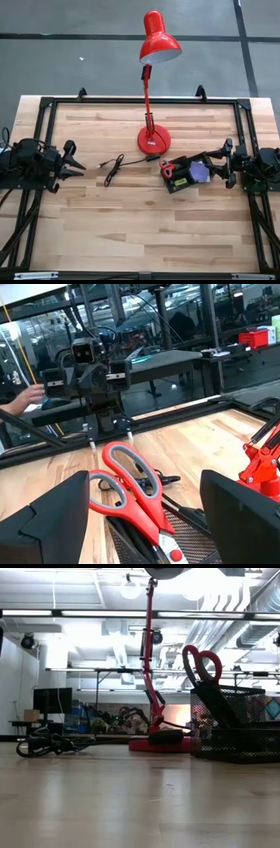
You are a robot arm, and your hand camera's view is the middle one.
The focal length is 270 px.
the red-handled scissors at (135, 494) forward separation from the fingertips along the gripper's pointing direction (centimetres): 12.2
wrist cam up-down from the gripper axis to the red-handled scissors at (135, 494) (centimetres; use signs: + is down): +8.5
